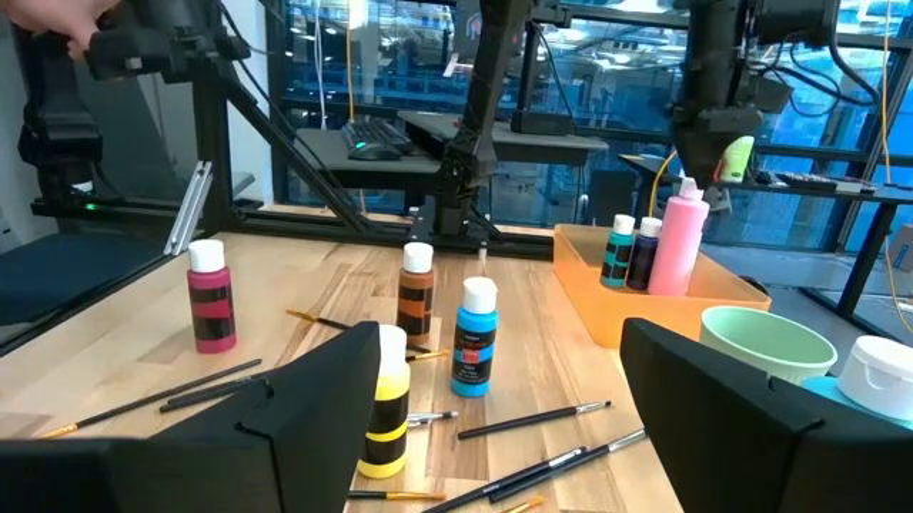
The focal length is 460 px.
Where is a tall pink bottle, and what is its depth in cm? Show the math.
Pixel: (686, 208)
Opposite edges: (660, 233), (699, 243)
Size in pixels = sqrt((699 - 660)^2 + (243 - 233)^2) = 40 px
Physical size: about 4.9 cm
Depth = focal length * physical size / size in pixels = 460 * 4.9 / 40 = 56.4 cm
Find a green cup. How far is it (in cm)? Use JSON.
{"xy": [749, 334], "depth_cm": 35.1}
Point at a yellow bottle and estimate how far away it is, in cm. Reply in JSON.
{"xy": [381, 462], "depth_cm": 29.8}
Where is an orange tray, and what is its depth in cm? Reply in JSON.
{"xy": [607, 305], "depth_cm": 47.1}
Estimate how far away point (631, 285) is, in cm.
65.6
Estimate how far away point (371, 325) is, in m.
0.10
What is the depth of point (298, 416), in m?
0.06
